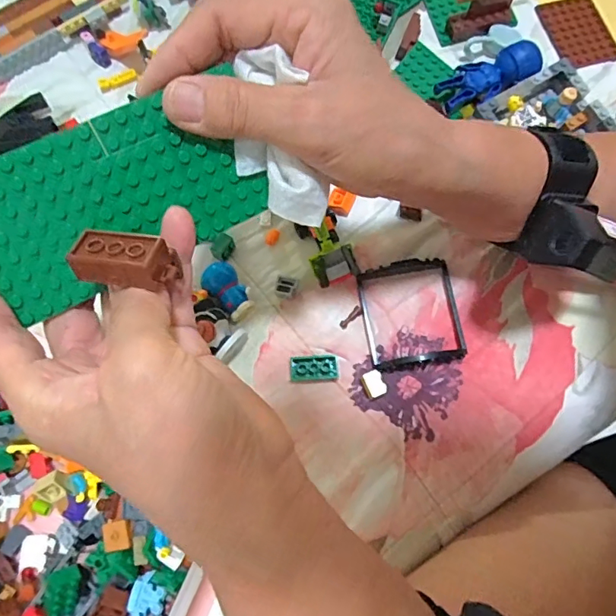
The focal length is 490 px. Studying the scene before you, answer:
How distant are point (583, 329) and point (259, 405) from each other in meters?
0.265

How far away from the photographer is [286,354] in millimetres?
339

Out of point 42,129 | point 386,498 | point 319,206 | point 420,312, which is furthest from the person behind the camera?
point 42,129

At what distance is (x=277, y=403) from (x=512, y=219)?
18.7cm

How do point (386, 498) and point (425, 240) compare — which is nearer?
point (386, 498)

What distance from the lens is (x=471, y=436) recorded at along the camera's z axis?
1.065 ft

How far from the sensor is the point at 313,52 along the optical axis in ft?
0.647

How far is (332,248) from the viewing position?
0.336 m

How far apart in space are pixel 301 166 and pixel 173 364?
4.17 inches

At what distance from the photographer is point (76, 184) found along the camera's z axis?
0.200 m

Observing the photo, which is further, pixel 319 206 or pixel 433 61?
pixel 433 61

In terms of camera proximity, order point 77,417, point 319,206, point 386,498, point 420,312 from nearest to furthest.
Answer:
point 77,417 < point 319,206 < point 386,498 < point 420,312

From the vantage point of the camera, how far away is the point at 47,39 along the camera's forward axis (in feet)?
1.300

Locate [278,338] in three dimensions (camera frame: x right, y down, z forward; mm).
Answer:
(-20, 22, 342)

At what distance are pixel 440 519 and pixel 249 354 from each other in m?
0.166

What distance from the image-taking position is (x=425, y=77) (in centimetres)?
38.1

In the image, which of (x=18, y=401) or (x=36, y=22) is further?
(x=36, y=22)

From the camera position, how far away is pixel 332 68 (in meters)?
0.198

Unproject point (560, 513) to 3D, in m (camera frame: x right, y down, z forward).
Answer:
(0.166, 0.135, 0.322)

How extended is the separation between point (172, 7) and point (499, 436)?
43.1cm

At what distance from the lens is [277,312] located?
1.138ft

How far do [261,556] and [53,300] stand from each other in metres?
0.133

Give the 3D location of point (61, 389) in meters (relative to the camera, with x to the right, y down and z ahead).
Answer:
(-0.084, 0.028, 0.167)
